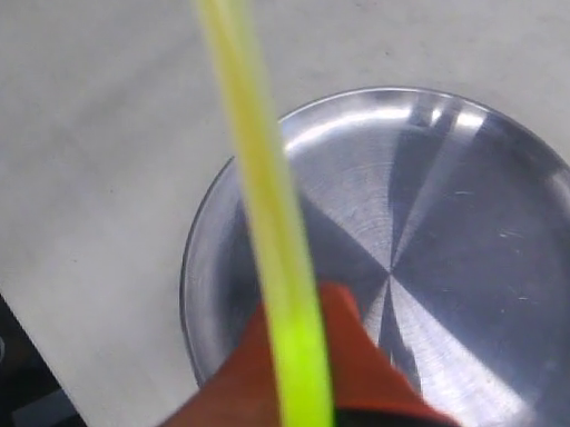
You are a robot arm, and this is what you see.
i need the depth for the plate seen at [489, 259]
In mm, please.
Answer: 334 mm
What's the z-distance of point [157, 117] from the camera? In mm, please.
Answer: 407 mm
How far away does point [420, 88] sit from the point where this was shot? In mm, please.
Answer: 368 mm
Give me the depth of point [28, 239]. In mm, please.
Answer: 390 mm
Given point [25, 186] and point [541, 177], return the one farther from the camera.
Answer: point [25, 186]
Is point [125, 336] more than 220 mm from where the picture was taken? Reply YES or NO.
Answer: YES
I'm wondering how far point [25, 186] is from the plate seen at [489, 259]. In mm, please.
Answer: 323 mm
